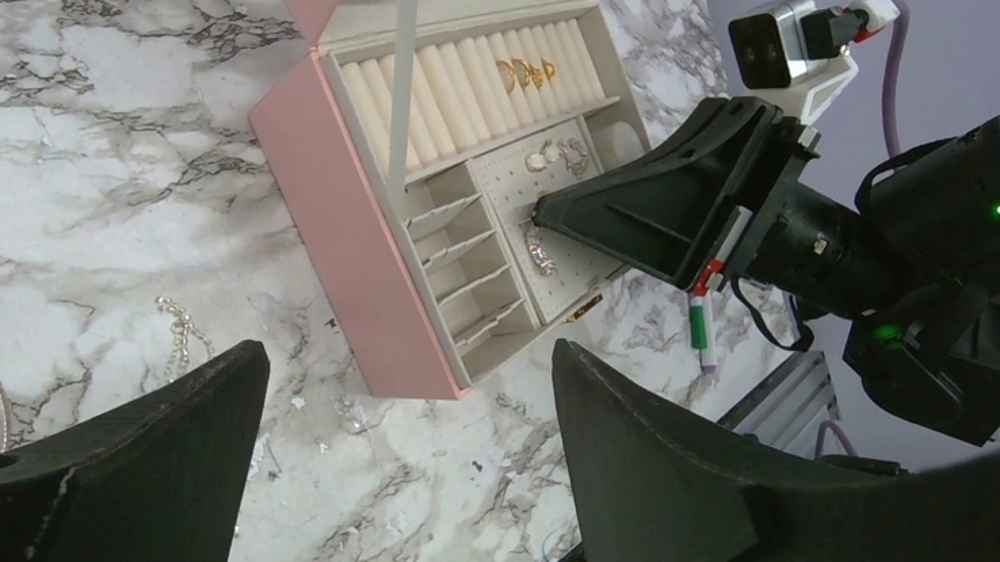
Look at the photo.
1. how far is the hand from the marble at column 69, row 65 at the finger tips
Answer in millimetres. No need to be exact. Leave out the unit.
229
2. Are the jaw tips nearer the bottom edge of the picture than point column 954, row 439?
no
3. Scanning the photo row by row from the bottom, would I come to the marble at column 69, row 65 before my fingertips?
no
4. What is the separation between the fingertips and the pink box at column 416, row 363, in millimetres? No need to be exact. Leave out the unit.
141
